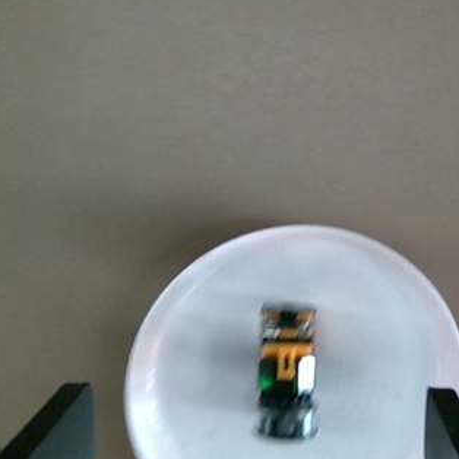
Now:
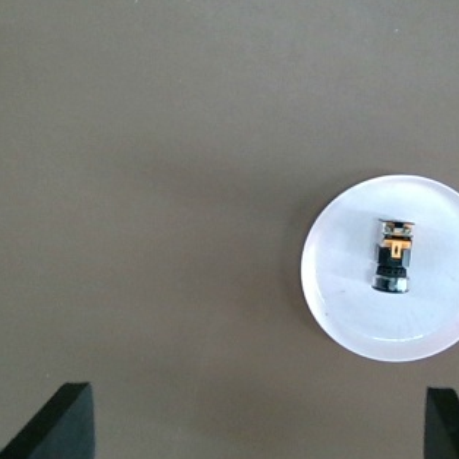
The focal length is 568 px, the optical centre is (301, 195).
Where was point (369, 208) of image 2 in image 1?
[243, 286]
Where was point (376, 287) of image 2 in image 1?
[261, 429]
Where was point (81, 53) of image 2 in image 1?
out of view
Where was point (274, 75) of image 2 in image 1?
[61, 69]
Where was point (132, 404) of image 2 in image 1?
out of view
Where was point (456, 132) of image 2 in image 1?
[380, 147]
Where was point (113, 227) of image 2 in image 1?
out of view
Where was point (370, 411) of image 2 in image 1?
out of view
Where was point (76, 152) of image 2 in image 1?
out of view
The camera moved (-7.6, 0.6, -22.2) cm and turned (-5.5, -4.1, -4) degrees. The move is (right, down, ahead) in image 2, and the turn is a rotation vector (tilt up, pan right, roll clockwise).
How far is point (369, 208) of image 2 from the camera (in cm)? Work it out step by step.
Same point in image 1: (243, 286)
Lens distortion: small
Corrected for the turn = (243, 286) rotated by (5.5, 4.1, 4) degrees = (280, 228)
Parallax in x = 280 − 369 = -89 px
Pixels from centre = 280 − 301 = -21 px
Depth = (focal length × move right − pixels from centre × move ahead) / parallax = (568 × (-7.6) − (-21) × (-22.2)) / (-89) = (-4316.8 − 466.2) / (-89) = -4783 / (-89) = 53.7 cm
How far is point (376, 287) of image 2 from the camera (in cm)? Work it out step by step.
Same point in image 1: (261, 429)
Lens distortion: small
Corrected for the turn = (261, 429) rotated by (5.5, 4.1, 4) degrees = (289, 365)
Parallax in x = 289 − 376 = -87 px
Pixels from centre = 289 − 301 = -12 px
Depth = (focal length × move right − pixels from centre × move ahead) / parallax = (568 × (-7.6) − (-12) × (-22.2)) / (-87) = (-4316.8 − 266.4) / (-87) = -4583.2 / (-87) = 52.7 cm
